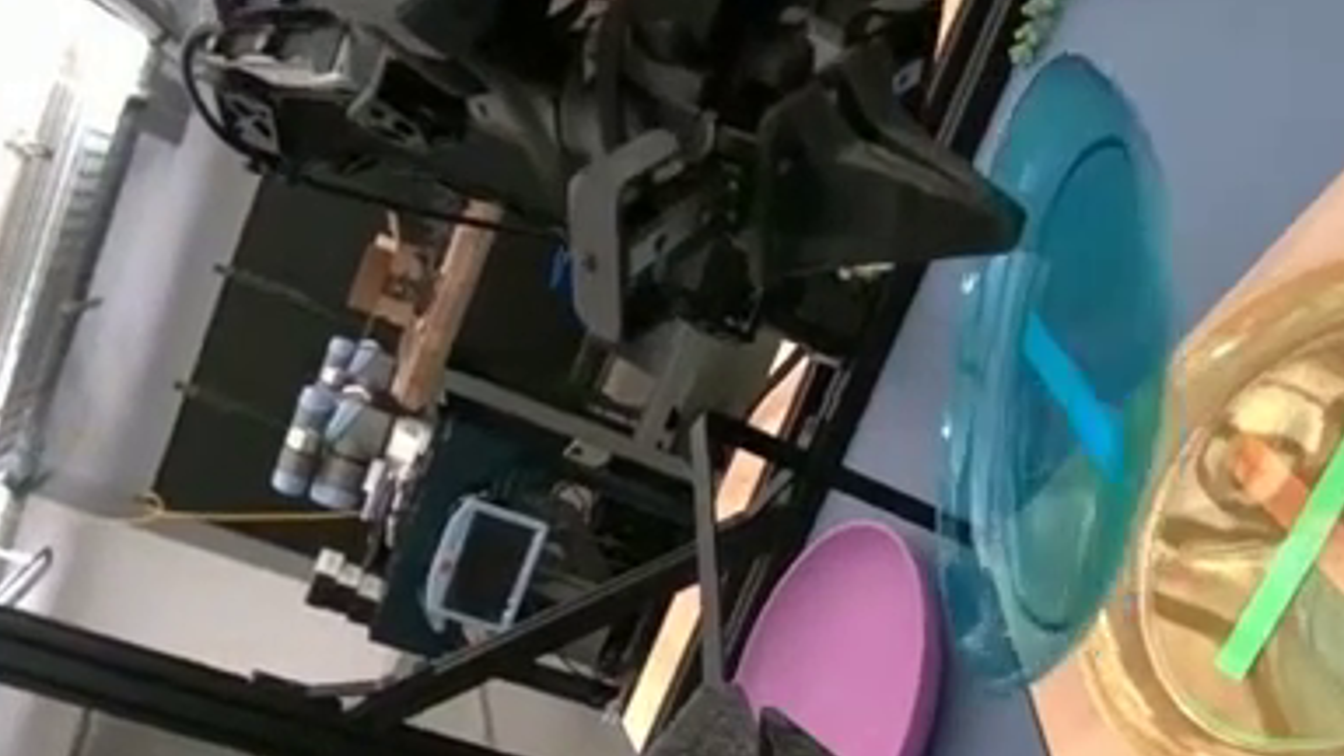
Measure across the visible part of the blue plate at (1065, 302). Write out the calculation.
Actual size ≈ 15.0 cm
Opposite edges: (1023, 683), (1093, 67)
Apparent size = √((1093 − 1023)² + (683 − 67)²) = 620 px
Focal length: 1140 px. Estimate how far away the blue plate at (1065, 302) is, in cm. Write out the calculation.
Distance = focal length × actual size ÷ apparent size = 1140 × 15.0 ÷ 620 = 27.6 cm
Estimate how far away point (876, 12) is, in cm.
37.7
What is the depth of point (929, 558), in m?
0.571
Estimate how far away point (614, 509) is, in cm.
293.7
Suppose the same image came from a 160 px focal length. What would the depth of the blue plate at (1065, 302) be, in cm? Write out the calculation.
Distance = focal length × actual size ÷ apparent size = 160 × 15.0 ÷ 620 = 3.9 cm
